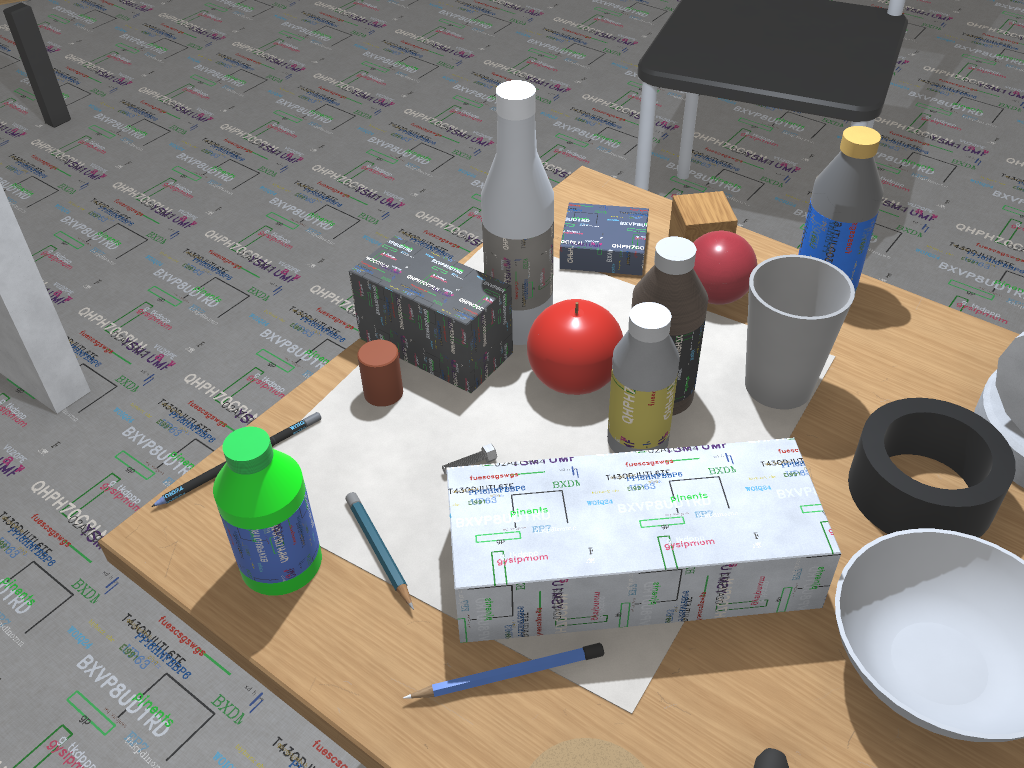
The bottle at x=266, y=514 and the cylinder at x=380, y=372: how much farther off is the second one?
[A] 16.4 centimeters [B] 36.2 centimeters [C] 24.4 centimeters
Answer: A
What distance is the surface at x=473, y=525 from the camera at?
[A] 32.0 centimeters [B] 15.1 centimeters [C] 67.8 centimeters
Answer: C
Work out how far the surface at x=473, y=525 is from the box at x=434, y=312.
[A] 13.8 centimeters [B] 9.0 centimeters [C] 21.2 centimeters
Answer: C
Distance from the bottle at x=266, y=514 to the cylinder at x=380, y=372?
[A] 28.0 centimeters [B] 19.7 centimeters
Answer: B
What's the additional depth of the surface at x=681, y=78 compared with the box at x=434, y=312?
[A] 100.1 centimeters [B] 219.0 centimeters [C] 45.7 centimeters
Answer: A
